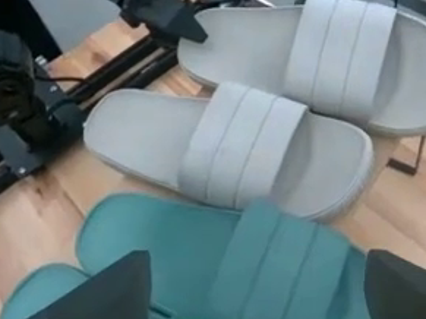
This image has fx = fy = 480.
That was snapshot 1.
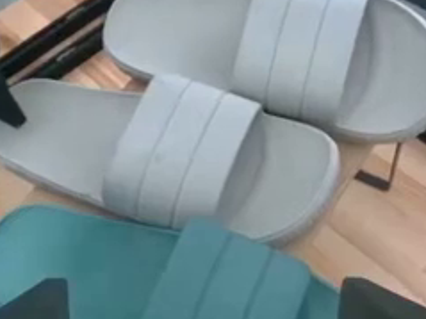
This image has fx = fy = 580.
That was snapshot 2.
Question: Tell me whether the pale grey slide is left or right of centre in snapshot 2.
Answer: Right.

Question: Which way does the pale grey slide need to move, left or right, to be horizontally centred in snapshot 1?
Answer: Left.

